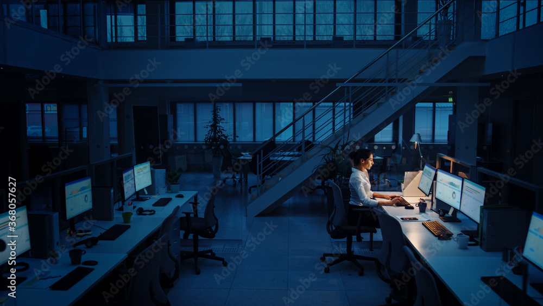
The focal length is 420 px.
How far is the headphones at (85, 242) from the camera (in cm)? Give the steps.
Opposite edges: (72, 247), (97, 237)
True size ≈ 20.8 cm
Size in pixels = √((97 − 72)² + (247 − 237)²) = 27 px
Depth = focal length × true size / size in pixels = 420 × 20.8 / 27 = 323.6 cm
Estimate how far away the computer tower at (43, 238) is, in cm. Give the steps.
Opposite edges: (42, 211), (45, 259)
True size ≈ 33.2 cm
Size in pixels = √((45 − 42)² + (259 − 211)²) = 48 px
Depth = focal length × true size / size in pixels = 420 × 33.2 / 48 = 290.5 cm
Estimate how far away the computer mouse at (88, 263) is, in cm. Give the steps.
Opposite edges: (81, 263), (98, 263)
True size ≈ 11.2 cm
Size in pixels = 98 − 81 = 17 px
Depth = focal length × true size / size in pixels = 420 × 11.2 / 17 = 276.7 cm
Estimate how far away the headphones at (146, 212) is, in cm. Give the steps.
Opposite edges: (135, 211), (155, 211)
True size ≈ 20.3 cm
Size in pixels = 155 − 135 = 20 px
Depth = focal length × true size / size in pixels = 420 × 20.3 / 20 = 426.3 cm
